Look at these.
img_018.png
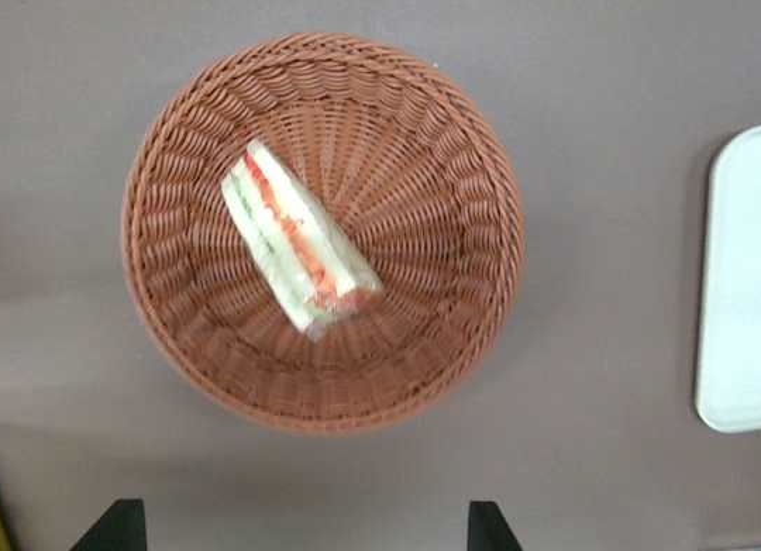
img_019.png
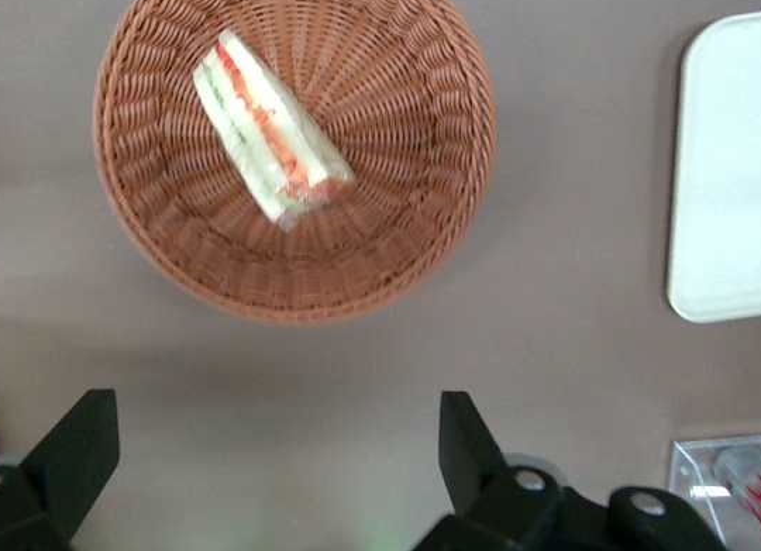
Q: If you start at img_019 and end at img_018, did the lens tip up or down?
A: Up
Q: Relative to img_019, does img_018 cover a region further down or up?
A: Up
